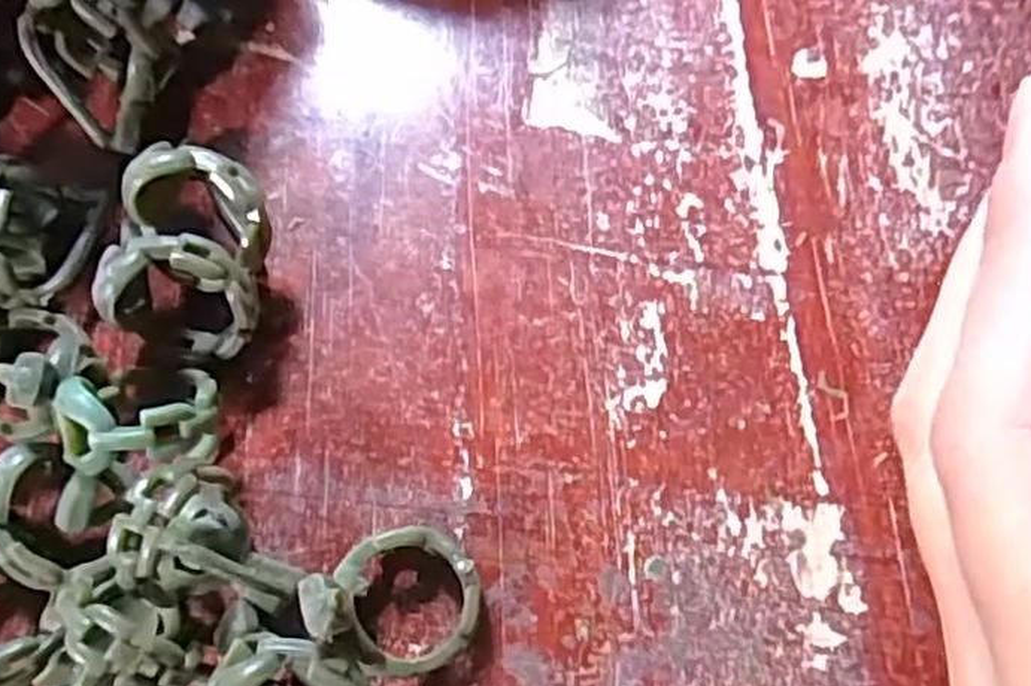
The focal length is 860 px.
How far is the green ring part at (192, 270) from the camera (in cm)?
15.3
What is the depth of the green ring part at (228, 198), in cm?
15.6
